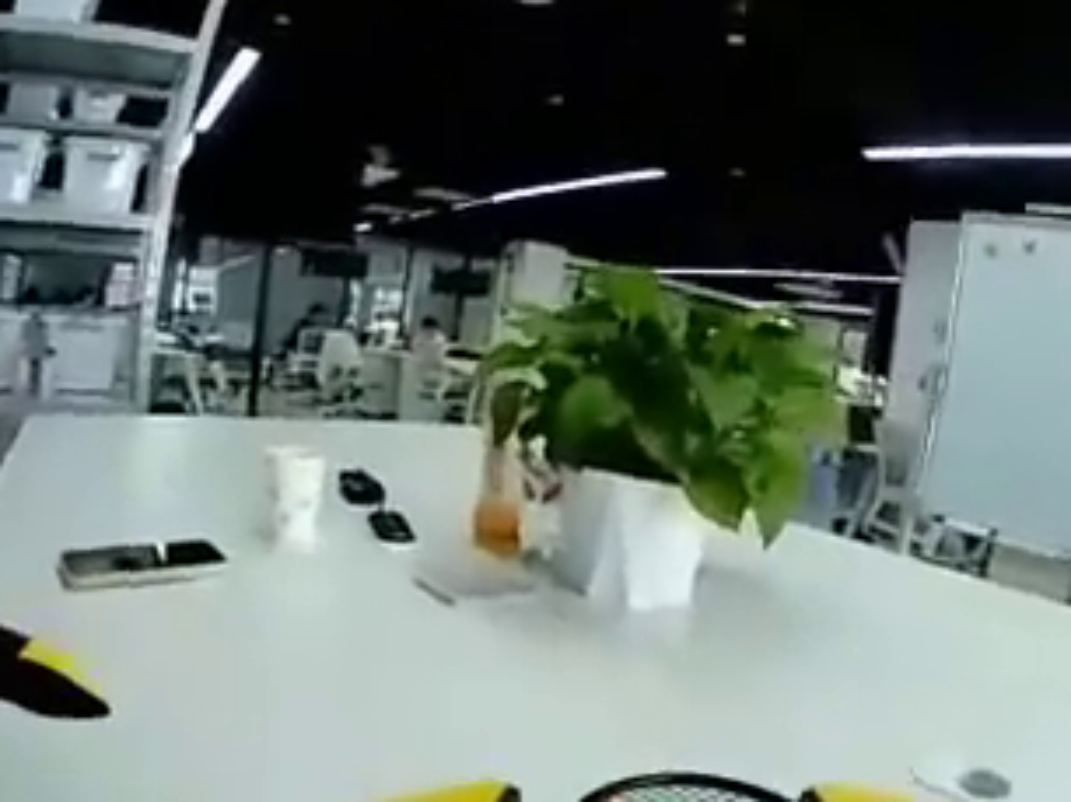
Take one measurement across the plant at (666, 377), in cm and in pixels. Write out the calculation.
Real span ~ 17.1 cm
Opposite edges: (630, 473), (694, 303)
Apparent span = sqrt((694 - 630)**2 + (473 - 303)**2) = 182 px
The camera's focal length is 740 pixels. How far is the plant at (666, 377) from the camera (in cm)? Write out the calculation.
Depth = focal length * real span / apparent span = 740 * 17.1 / 182 = 69.5 cm
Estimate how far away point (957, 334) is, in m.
1.282
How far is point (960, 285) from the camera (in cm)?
127.5
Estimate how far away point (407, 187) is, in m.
5.078
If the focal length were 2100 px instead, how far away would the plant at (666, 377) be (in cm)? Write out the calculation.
Depth = focal length * real span / apparent span = 2100 * 17.1 / 182 = 197.3 cm
